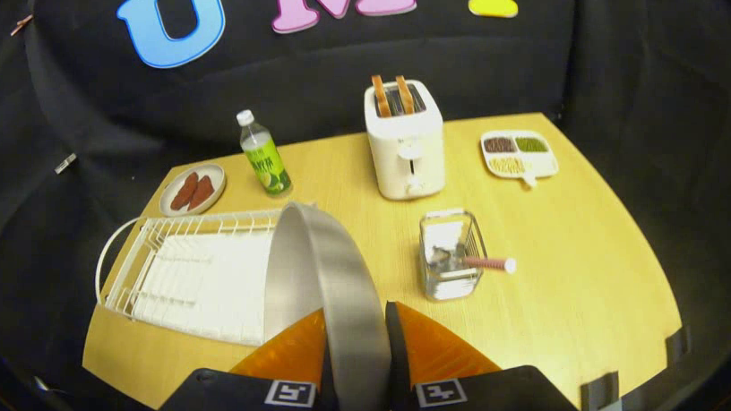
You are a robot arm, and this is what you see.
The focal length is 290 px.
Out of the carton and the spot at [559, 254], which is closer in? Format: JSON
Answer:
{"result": null}
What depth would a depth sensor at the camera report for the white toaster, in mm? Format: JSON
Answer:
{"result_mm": 429}
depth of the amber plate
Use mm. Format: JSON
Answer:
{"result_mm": null}
